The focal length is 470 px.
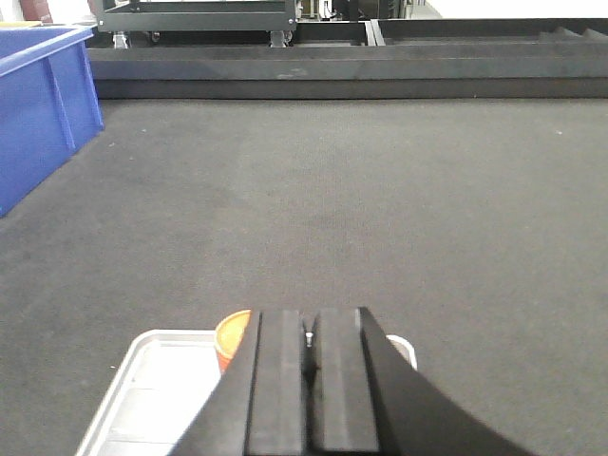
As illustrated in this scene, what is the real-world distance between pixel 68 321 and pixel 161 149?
14.84 inches

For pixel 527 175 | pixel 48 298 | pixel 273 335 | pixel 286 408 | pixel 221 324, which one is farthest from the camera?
pixel 527 175

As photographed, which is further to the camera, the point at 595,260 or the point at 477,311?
the point at 595,260

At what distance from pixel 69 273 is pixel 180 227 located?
0.412 ft

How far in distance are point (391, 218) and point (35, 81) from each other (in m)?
0.507

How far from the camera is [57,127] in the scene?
27.40 inches

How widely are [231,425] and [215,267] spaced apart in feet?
1.404

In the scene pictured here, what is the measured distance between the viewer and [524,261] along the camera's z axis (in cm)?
48.4

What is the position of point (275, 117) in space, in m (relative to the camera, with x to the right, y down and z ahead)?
(-0.051, -0.174, 0.860)

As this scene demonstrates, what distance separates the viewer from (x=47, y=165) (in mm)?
679

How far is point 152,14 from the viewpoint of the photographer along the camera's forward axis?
1.567 m

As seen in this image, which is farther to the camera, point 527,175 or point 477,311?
point 527,175

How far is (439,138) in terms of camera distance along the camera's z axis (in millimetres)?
753

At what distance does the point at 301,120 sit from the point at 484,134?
30.9 centimetres

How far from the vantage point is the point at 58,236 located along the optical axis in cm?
55.1

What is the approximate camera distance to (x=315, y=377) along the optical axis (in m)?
0.087

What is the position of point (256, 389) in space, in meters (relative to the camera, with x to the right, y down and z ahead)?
(-0.008, 0.031, 0.083)

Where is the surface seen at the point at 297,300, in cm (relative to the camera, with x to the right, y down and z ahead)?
(-0.5, 8.4, 44.7)

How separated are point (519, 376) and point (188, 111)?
730mm

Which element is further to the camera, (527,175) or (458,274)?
(527,175)

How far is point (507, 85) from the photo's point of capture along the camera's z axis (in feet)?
2.895

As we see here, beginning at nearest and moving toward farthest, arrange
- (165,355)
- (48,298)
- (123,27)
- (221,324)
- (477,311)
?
(221,324) → (165,355) → (477,311) → (48,298) → (123,27)

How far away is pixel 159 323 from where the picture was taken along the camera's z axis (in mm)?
427
